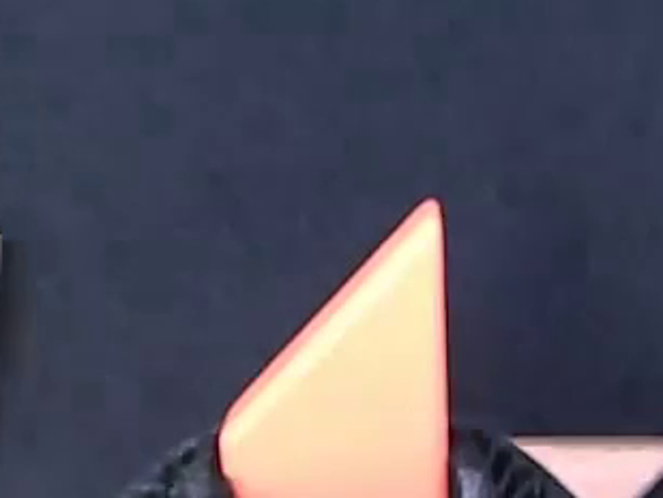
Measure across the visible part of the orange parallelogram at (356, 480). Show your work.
Physical size ~ 2.9 cm
Opposite edges: (231, 483), (447, 478)
Size in the image = sqrt((447 - 231)**2 + (483 - 478)**2) = 216 px
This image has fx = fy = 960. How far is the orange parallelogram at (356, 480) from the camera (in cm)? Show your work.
Distance from the camera = focal length * physical size / size in the image = 960 * 2.9 / 216 = 12.9 cm
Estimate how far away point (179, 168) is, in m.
0.164
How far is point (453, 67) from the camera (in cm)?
17.0
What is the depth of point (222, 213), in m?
0.165
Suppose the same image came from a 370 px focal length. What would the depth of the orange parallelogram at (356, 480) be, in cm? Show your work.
Distance from the camera = focal length * physical size / size in the image = 370 * 2.9 / 216 = 5.0 cm
